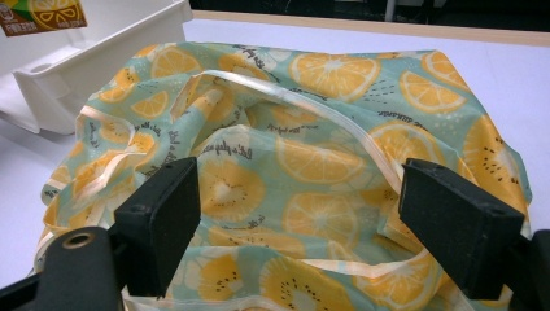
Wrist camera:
Give me the direct distance from pixel (317,241) to pixel (267,156). Give it in inches. Roughly is fine.
2 inches
Give me the direct distance from pixel (326,290) to pixel (532,99). Give it in inches. Roughly is fine.
11 inches
Give me the direct distance from pixel (311,224) to pixel (35,240). Give it in inches. Roughly is fine.
8 inches
How far back from the lens is pixel (311,224)? Give it in inches. Roughly is fine.
7 inches
Pixel (317,241) is it farther from camera than pixel (532,99)? (Y/N)
N
Range to pixel (35,240)? Give it in inches. Roughly is fine.
8 inches
Is pixel (267,156) located more distant from the camera compared to pixel (113,20)? (Y/N)
N
